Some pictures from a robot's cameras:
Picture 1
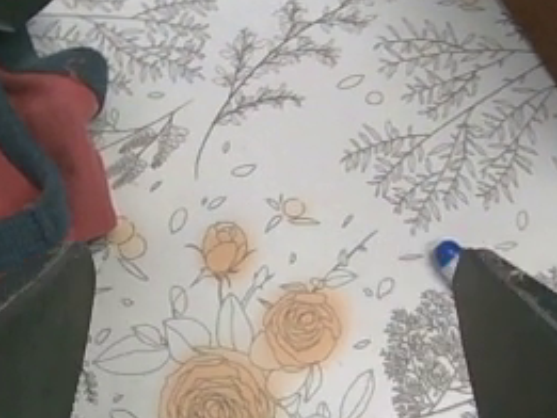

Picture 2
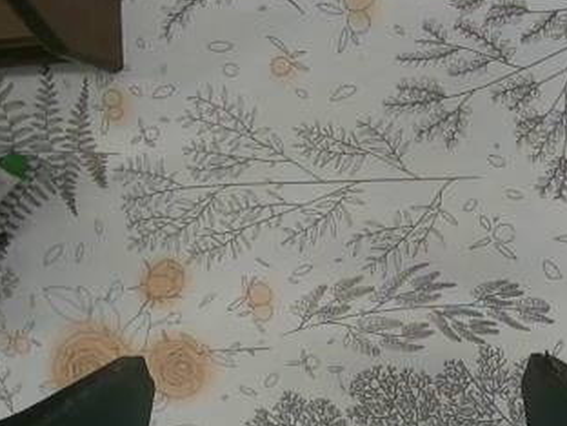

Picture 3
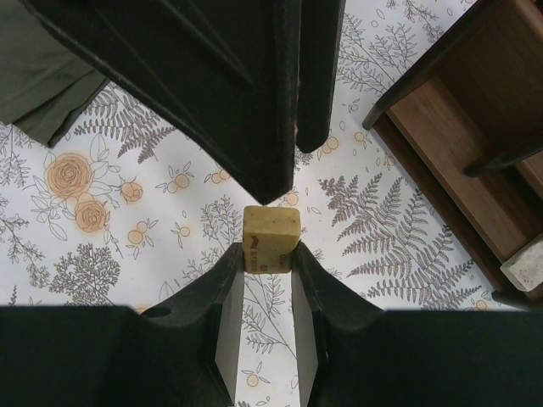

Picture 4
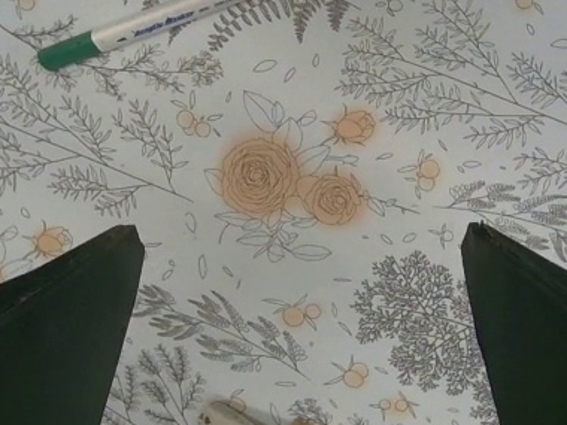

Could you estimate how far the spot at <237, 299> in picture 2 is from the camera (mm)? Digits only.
313
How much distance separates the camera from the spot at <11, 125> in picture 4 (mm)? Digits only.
311
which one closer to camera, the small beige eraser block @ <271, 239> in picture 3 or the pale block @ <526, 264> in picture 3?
small beige eraser block
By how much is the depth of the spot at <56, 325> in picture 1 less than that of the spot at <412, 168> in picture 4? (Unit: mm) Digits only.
169
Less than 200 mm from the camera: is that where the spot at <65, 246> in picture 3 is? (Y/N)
N
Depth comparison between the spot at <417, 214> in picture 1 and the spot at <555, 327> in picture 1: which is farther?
spot at <417, 214> in picture 1
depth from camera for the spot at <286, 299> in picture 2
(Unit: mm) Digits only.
307
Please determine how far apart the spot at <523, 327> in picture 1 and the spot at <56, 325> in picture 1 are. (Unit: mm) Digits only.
70
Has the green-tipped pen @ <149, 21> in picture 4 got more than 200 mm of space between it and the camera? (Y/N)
Y
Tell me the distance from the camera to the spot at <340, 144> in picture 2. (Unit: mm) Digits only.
302
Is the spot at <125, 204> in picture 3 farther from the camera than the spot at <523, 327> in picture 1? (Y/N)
Y
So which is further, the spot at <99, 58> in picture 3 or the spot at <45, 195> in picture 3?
spot at <45, 195> in picture 3
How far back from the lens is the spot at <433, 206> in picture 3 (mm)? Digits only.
275
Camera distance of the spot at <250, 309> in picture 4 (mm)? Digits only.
322
